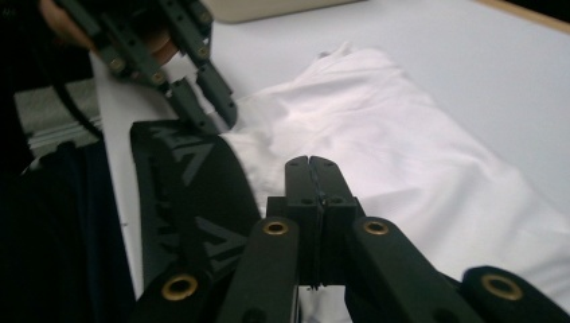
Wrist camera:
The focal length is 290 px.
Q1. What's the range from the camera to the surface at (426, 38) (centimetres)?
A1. 33.6cm, roughly.

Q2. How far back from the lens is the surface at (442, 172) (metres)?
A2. That's 0.197m.

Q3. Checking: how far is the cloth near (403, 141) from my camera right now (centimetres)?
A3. Its depth is about 21.8cm.

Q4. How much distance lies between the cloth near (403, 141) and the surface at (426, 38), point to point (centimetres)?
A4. They're about 19.0cm apart.

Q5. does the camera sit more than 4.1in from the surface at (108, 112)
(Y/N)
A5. Y

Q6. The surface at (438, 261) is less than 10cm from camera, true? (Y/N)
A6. N

